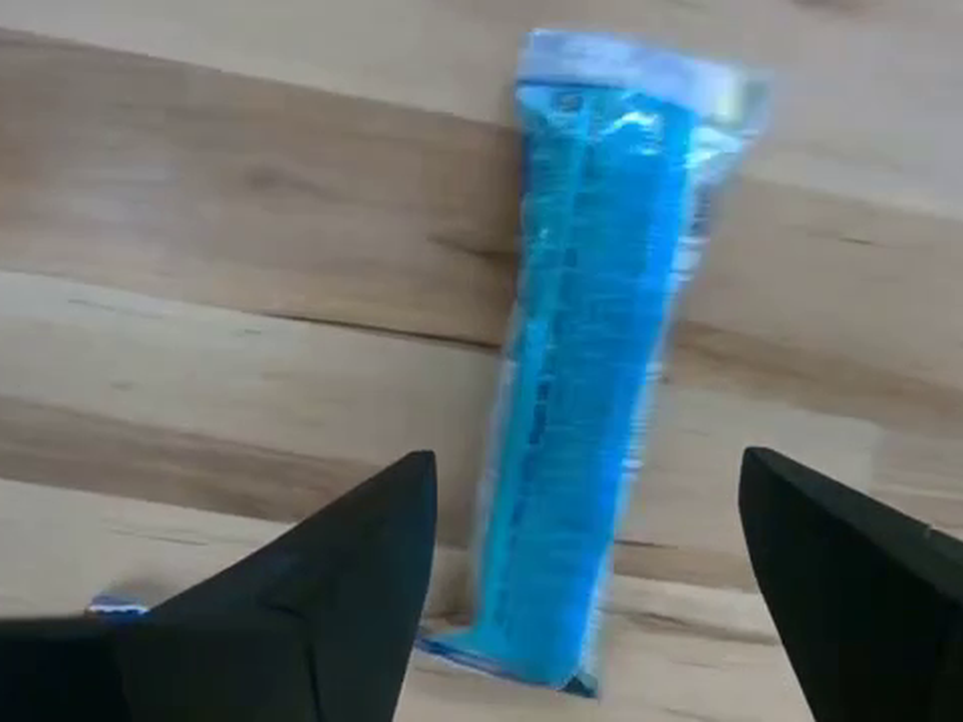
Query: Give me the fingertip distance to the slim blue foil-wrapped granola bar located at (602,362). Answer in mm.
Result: 21
